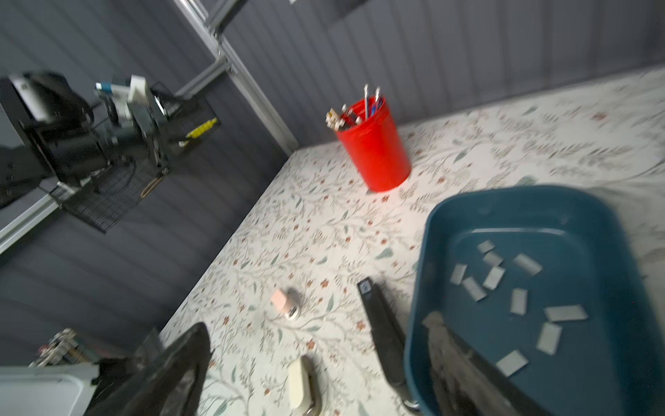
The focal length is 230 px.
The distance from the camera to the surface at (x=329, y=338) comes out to 356 mm.
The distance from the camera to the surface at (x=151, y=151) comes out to 373 mm.
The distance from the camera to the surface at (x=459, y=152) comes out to 445 mm.
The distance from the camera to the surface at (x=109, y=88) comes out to 375 mm.
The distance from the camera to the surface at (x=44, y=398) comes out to 313 mm.
